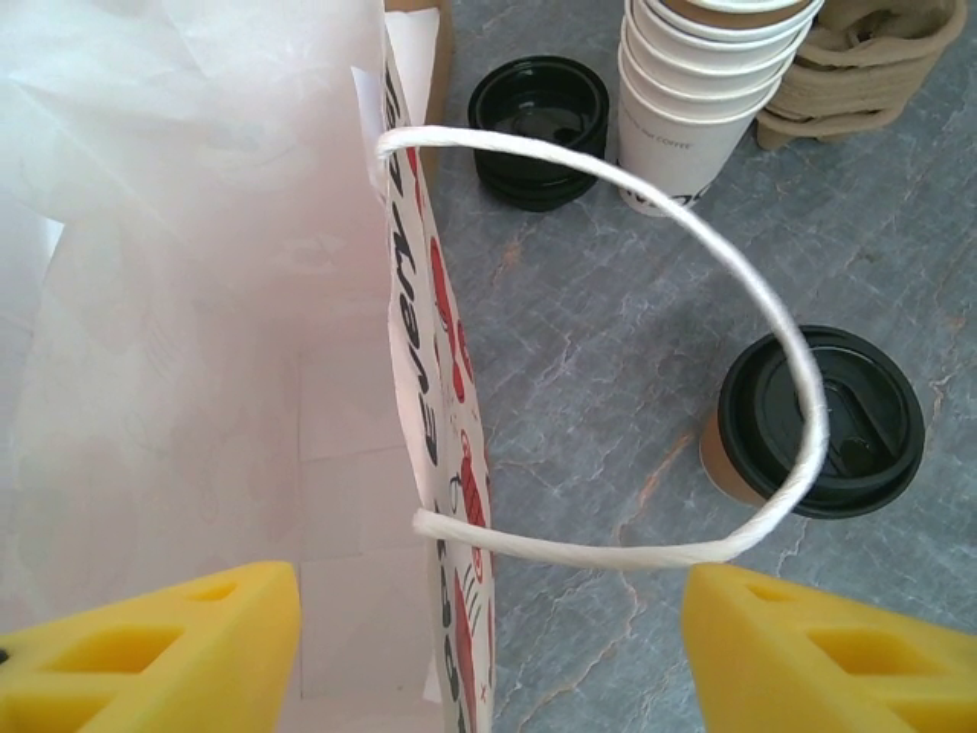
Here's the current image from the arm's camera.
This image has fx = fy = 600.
Query: The brown cup carrier near (870, 52) or the glossy plastic lid near (877, 439): which is farther from the fingertips of the gripper?
Result: The brown cup carrier
Query: With respect to the paper bag near (208, 426), what is the relative position of the brown cup carrier near (870, 52) along the camera's left/right, up/down and forward/back axes? I need it in cm. A rough figure will do.
Result: Right by 34 cm, then up by 20 cm, then forward by 5 cm
